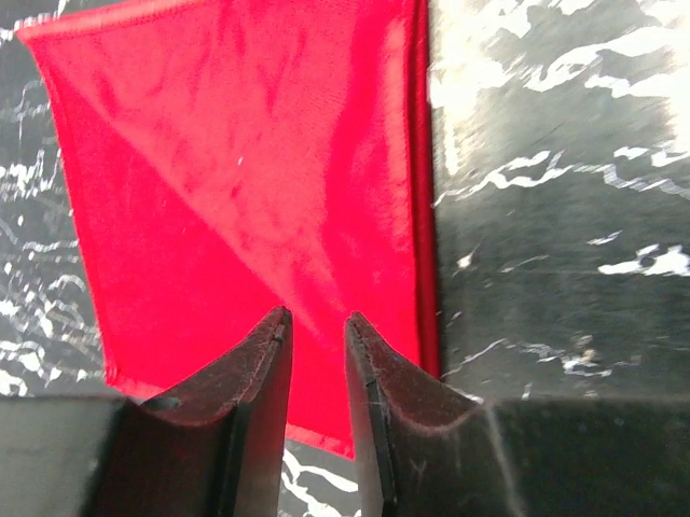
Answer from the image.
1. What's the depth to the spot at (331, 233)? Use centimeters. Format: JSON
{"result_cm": 22.4}
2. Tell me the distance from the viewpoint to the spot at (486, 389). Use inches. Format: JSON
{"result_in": 8.5}
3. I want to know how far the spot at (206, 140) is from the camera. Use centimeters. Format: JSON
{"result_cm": 24.1}
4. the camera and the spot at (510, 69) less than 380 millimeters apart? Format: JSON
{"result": true}
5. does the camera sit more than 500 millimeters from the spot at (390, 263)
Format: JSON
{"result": false}
